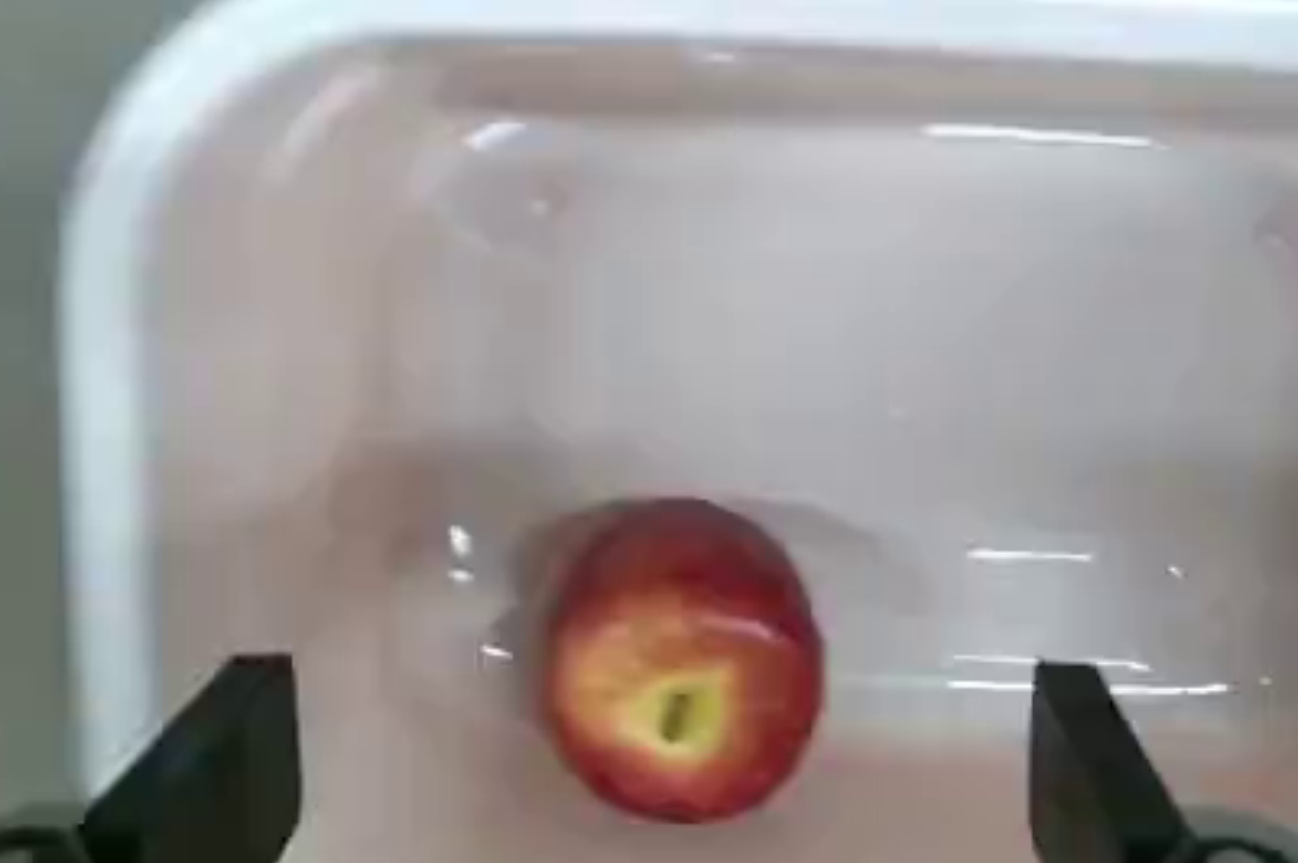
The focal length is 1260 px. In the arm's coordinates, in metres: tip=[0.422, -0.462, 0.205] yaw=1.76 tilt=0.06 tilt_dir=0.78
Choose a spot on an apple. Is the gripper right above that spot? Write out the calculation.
Apple: at (679, 692)
Going straight down, the gripper lands at: (696, 323)
Error right in the picture ~ -0.004 m
Error up in the picture ~ -0.077 m
Picture right, in the arm's axes = (cos(yaw), sin(yaw)) = (cos(1.76), sin(1.76)) = (-0.188, 0.982)
Picture up, in the arm's axes = (-sin(yaw), cos(yaw)) = (-0.982, -0.188)
Move = error right * picture right + error up * picture up = -0.004 * (-0.188, 0.982) + (-0.077) * (-0.982, -0.188) = (0.076, 0.011) m
Target = tip + move = (0.422, -0.462) + (0.076, 0.011) = (0.498, -0.451) m
Length of the move = sqrt(0.076**2 + 0.011**2) = 0.077 m
Lined up (within 0.02 m)? 0.077 >= 0.02, so no
